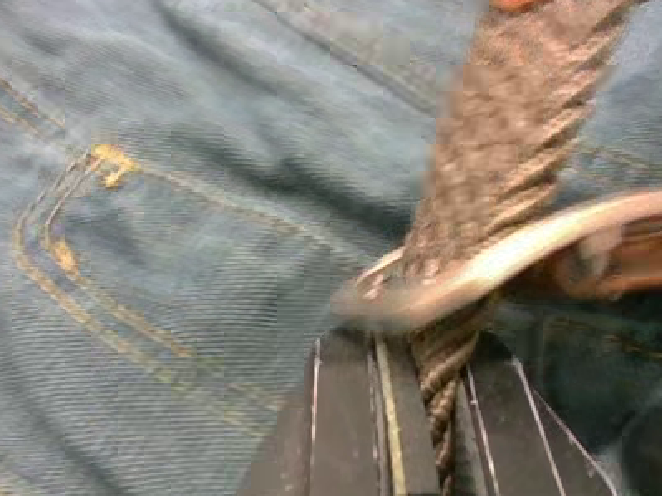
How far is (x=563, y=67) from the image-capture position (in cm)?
7.3

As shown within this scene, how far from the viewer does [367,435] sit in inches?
2.52

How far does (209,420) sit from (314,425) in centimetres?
5.4

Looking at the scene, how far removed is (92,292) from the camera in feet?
0.458

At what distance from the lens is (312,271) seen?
0.134 metres

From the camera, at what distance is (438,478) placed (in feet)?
0.221

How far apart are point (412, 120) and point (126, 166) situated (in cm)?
7.2

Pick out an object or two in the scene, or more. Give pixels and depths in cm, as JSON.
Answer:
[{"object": "small silver-grey metal buckle", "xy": [518, 251], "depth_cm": 7.0}, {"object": "dark brown braided belt", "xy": [518, 121], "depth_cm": 7.4}]

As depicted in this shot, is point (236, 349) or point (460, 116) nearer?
point (460, 116)

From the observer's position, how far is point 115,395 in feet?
0.398

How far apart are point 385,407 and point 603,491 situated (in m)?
0.023

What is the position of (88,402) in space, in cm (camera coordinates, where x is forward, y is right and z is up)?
(12.2, -4.5, -2.9)

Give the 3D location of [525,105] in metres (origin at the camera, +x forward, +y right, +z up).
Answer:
(0.074, 0.022, 0.016)

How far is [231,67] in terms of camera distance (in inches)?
7.61

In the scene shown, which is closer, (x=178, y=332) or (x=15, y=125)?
(x=178, y=332)

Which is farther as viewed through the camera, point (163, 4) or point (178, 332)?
point (163, 4)

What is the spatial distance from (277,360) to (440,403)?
0.184ft

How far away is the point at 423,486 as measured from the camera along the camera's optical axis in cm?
6.0
